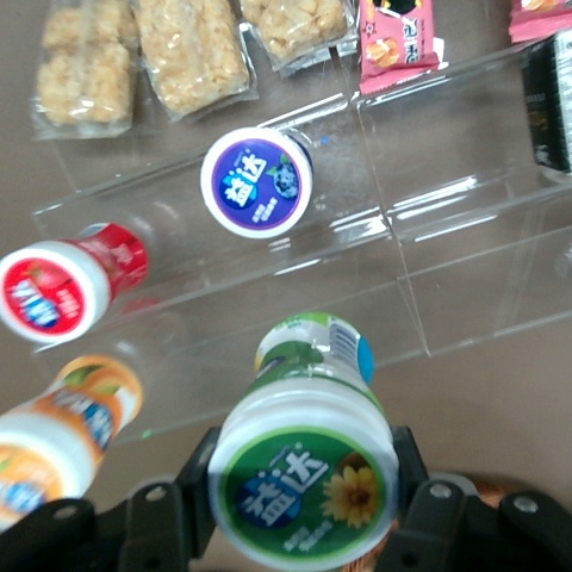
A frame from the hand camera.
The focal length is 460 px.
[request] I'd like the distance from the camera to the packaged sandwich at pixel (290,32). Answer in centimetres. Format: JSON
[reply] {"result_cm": 30.7}
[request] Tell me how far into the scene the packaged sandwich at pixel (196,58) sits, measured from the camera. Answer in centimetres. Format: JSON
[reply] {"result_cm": 32.3}
